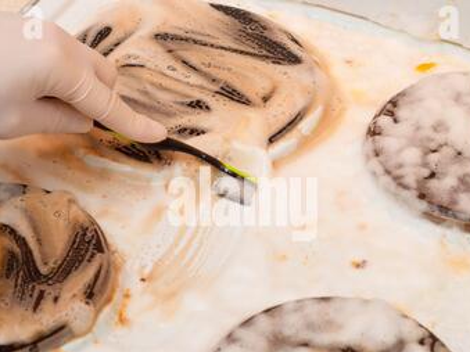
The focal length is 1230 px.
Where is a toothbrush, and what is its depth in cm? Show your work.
Location: (185, 150)
Edge pixels: (96, 125), (257, 179)
Size in pixels = √((257 - 96)² + (179 - 125)²) = 170 px
Real size ≈ 12.3 cm
Depth = focal length · real size / size in pixels = 1230 · 12.3 / 170 = 89.0 cm
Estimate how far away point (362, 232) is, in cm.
85.2
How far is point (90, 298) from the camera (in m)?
0.80
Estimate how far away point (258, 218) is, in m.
0.86
